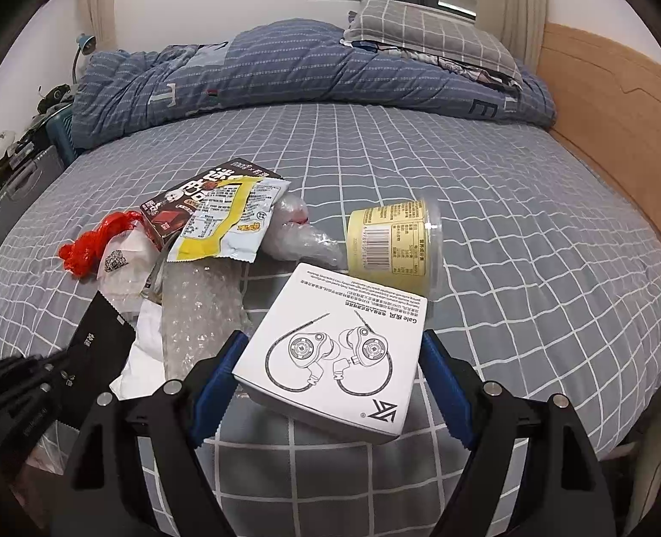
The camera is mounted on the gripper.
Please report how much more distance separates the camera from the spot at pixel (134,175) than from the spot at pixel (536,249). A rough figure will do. 0.16m farther.
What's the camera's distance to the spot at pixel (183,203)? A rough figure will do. The camera is 0.23m from the spot at pixel (183,203).
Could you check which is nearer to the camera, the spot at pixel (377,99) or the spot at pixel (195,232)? That would be the spot at pixel (195,232).
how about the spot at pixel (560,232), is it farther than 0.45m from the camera no
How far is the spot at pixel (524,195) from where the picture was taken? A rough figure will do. Around 0.34m.
